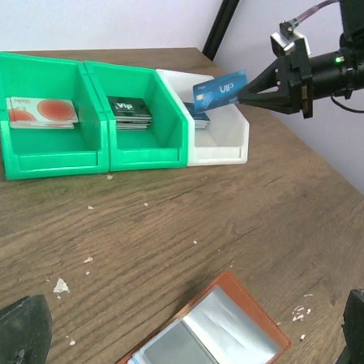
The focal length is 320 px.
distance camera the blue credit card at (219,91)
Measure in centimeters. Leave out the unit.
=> 48.1
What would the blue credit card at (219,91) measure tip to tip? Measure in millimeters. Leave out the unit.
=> 82
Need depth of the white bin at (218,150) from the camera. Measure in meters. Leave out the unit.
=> 0.514
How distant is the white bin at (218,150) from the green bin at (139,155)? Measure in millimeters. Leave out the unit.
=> 137
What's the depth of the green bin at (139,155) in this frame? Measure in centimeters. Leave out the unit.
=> 44.1
